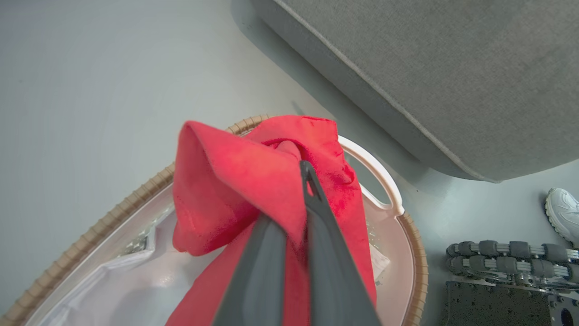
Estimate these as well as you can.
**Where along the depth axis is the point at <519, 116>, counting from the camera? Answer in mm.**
~237 mm.

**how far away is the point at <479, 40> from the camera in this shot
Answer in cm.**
~21.6 cm.

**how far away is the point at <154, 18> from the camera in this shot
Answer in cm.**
~38.5 cm.

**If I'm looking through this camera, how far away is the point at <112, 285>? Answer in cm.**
~16.8 cm.

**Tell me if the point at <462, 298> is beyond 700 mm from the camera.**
No.

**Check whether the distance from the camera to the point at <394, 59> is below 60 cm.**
Yes.

